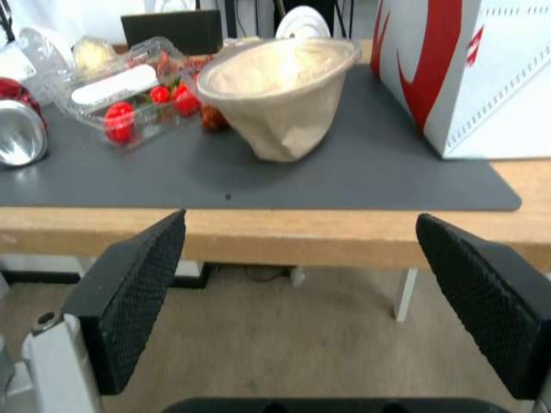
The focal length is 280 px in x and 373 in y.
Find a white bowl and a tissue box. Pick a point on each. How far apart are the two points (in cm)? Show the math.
White bowl: pixel (293, 101), depth ~ 22.7 cm
Tissue box: pixel (465, 65), depth ~ 23.3 cm
Offset in the image plane ~ 14.7 cm
Depth offset = 23.3 - 22.7 = 0.6 cm
Total distance = sqrt(offset in the image plane**2 + depth offset**2) = sqrt(14.7**2 + 0.6**2) = 14.7 cm
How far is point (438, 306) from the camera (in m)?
1.139
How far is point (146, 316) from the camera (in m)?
0.090
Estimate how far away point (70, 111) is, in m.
0.363
